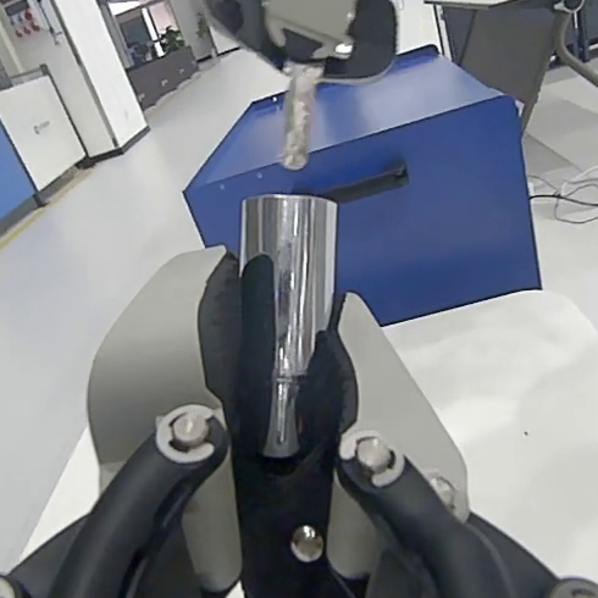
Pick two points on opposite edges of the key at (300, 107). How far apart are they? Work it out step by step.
Physical span ≈ 2.8 cm
Edges: (293, 170), (305, 65)
Span in pixels = √((305 - 293)² + (170 - 65)²) = 106 px
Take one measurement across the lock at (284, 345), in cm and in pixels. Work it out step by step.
Physical span ≈ 5.1 cm
Edges: (281, 457), (289, 196)
Span in pixels = √((289 - 281)² + (457 - 196)²) = 261 px
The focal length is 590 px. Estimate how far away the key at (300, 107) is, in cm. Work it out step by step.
Depth = focal length · physical span / span in pixels = 590 · 2.8 / 106 = 15.6 cm
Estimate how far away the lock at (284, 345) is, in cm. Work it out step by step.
Depth = focal length · physical span / span in pixels = 590 · 5.1 / 261 = 11.5 cm
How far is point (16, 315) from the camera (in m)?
3.037
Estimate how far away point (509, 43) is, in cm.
254.2
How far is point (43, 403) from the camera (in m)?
2.097
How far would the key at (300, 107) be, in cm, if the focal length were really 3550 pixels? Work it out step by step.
Depth = focal length · physical span / span in pixels = 3550 · 2.8 / 106 = 93.8 cm
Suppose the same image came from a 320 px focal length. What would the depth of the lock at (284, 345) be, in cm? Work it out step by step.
Depth = focal length · physical span / span in pixels = 320 · 5.1 / 261 = 6.3 cm
